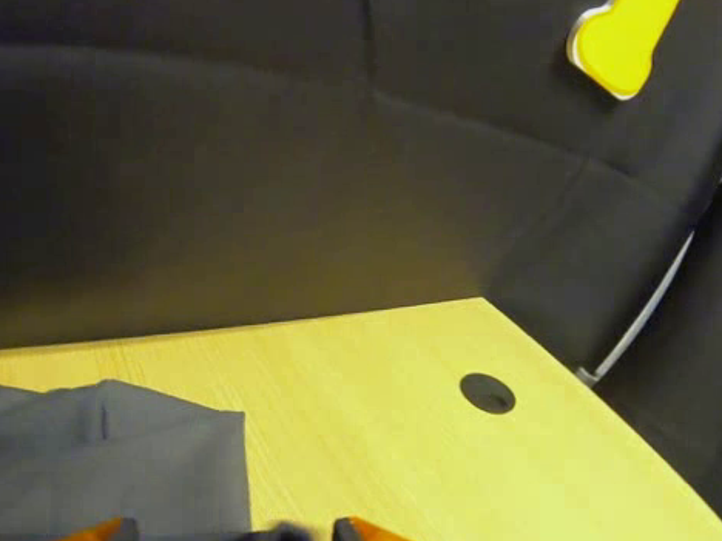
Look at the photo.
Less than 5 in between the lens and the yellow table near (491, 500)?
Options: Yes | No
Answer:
No
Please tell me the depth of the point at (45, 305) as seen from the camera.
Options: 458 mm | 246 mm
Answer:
246 mm
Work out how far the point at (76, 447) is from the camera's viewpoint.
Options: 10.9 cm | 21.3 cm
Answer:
21.3 cm
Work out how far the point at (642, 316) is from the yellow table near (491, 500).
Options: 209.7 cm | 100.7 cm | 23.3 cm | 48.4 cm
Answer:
48.4 cm
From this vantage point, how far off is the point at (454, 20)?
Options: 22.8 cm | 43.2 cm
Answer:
22.8 cm
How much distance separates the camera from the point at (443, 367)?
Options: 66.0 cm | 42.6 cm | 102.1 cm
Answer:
42.6 cm
